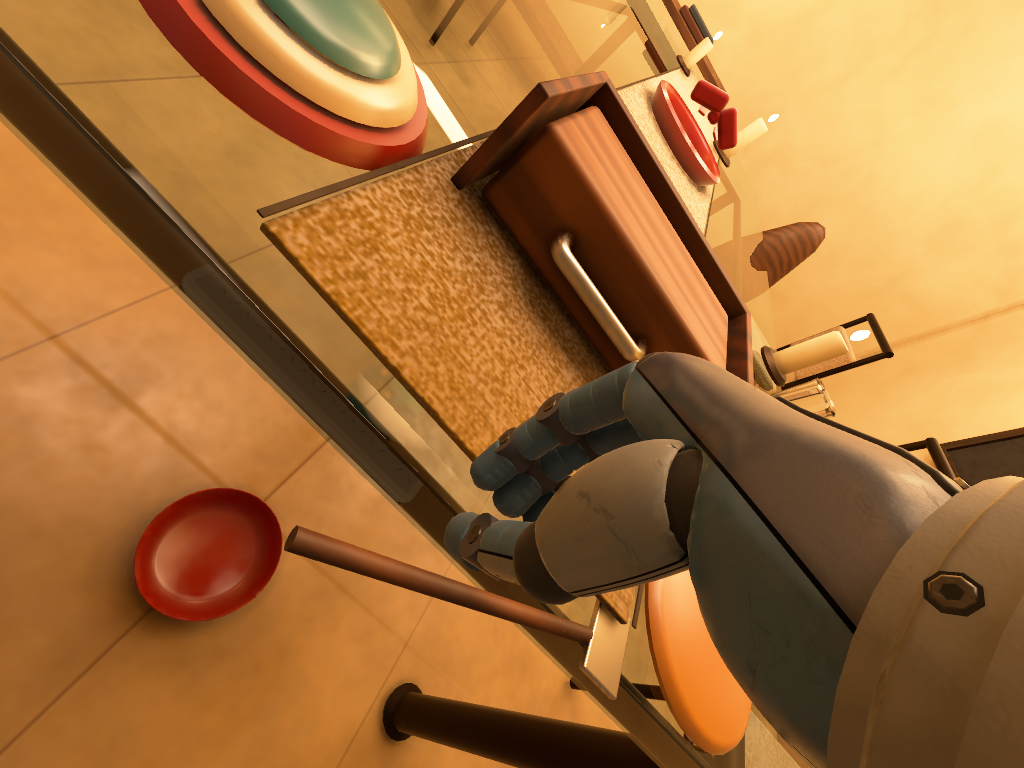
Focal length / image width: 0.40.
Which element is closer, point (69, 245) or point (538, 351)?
point (538, 351)

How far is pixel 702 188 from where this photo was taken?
120.2cm

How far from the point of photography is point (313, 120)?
0.277 m

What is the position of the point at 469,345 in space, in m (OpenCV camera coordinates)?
(-0.031, -0.028, 0.312)

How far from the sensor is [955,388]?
9.127ft

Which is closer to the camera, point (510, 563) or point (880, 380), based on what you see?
point (510, 563)

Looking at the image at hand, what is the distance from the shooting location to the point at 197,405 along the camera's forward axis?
0.862 metres

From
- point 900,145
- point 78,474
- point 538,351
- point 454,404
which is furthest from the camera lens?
point 900,145

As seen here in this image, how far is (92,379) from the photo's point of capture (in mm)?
765

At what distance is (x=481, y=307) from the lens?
0.337m

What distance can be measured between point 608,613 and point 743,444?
30.7 centimetres

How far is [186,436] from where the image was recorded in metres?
0.832

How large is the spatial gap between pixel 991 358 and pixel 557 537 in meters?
4.094

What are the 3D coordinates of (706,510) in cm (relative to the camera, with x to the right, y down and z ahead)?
(3.0, 2.0, 6.7)

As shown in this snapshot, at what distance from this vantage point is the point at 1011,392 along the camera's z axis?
99.88 inches

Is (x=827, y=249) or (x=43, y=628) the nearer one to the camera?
(x=43, y=628)

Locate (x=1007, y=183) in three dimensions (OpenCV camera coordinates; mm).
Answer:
(3031, -1227, 2647)

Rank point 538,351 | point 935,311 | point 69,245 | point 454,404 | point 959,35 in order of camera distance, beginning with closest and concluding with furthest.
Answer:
point 454,404 < point 538,351 < point 69,245 < point 959,35 < point 935,311

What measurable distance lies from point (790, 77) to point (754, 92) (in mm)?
201

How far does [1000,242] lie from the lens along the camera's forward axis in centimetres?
281.2

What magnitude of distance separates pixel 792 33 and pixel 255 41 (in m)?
3.587

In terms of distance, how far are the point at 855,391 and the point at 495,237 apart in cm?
391.4

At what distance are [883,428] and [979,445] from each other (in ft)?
1.782
